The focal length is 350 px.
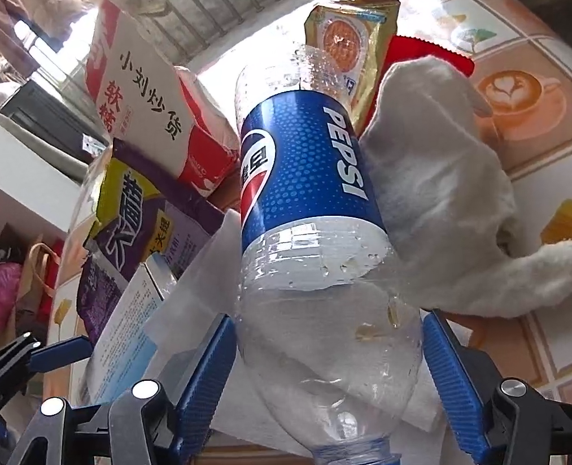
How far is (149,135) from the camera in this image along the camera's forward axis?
0.748 ft

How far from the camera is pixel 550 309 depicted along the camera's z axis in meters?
0.103

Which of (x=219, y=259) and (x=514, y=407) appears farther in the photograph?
(x=219, y=259)

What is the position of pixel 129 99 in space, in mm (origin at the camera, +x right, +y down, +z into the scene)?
(-117, -95, 222)

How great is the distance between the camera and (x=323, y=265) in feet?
0.326

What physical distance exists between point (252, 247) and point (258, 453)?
109 mm

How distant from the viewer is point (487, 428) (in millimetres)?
58

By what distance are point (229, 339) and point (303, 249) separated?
0.121 ft

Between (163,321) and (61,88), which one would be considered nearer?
(163,321)

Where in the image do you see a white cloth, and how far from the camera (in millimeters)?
(442, 191), 127 millimeters

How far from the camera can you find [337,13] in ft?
0.569

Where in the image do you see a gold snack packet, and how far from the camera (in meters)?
(352, 38), 0.171 meters

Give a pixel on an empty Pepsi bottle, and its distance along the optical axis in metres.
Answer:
[313,196], 0.115 metres

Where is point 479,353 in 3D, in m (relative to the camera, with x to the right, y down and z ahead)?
(0.051, 0.033, 0.078)

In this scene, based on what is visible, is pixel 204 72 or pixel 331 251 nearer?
pixel 331 251

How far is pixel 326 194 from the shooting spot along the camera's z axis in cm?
11.5

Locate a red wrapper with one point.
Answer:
(431,52)

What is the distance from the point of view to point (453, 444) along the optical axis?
4.00 inches

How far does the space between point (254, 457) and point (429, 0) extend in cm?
36.6

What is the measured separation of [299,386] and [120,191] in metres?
0.226

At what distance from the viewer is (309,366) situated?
0.298ft
